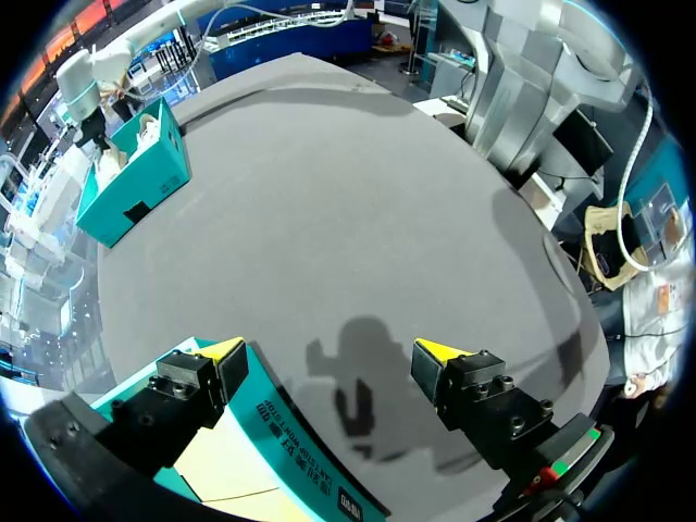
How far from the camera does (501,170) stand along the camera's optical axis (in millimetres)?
682

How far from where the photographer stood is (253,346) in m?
0.298

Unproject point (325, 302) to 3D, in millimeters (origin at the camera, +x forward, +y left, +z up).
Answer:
(322, 21, -60)

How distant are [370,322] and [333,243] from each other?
133mm

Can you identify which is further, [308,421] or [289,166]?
[289,166]

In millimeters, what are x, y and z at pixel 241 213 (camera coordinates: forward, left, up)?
(383, 178, 84)

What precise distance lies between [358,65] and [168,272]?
118.26 inches

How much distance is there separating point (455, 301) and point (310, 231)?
0.831 feet

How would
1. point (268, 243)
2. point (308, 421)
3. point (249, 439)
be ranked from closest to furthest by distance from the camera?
point (249, 439), point (308, 421), point (268, 243)

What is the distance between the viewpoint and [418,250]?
34.9 centimetres

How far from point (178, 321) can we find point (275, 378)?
0.195 m

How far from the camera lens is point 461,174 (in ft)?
1.348

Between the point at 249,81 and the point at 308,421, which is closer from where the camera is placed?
the point at 308,421

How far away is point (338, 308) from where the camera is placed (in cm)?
31.9

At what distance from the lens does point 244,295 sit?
1.073 feet

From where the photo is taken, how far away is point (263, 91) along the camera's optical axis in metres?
0.571

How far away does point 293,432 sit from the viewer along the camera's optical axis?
0.216 metres

